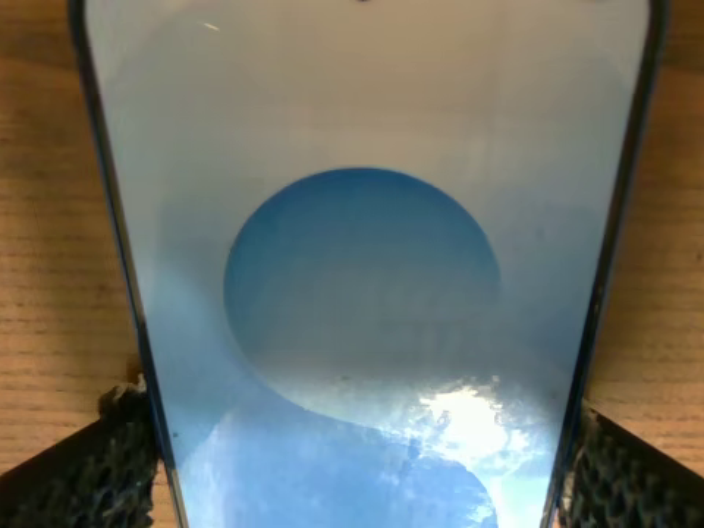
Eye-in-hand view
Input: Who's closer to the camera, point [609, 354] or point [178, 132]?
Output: Point [178, 132] is nearer.
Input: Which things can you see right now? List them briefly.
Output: A phone, a wooden surface, gripper fingers.
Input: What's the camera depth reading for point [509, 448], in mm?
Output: 81 mm.
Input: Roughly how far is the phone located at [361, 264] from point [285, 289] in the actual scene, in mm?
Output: It's about 12 mm.
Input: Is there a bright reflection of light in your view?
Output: Yes, there is a bright glare towards the lower right.
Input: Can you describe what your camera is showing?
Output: A phone with a glossy, reflective face showing blue curved shapes lies on a wood-grain surface, with dark textured gripper fingers on either side.
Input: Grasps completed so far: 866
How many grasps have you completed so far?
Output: I have completed 866 grasps so far.
